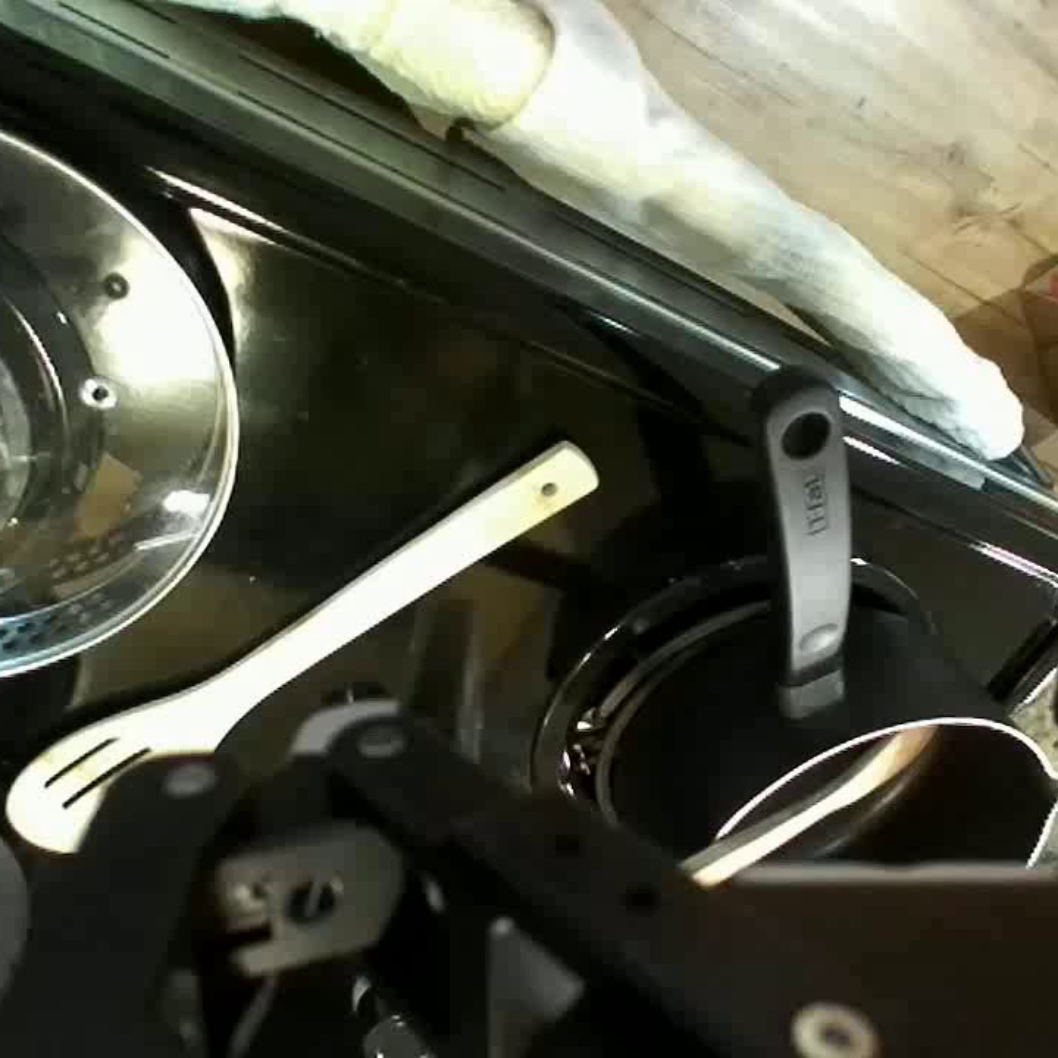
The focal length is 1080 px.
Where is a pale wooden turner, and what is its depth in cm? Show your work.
Location: (331, 625)
Edge pixels: (16, 830), (571, 445)
Apparent size = sqrt((571 - 16)^2 + (830 - 445)^2) = 675 px
Real size ≈ 29.6 cm
Distance from the camera = focal length * real size / apparent size = 1080 * 29.6 / 675 = 47.4 cm
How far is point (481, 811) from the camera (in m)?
0.096
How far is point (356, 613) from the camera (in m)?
0.454
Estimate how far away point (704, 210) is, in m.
0.486
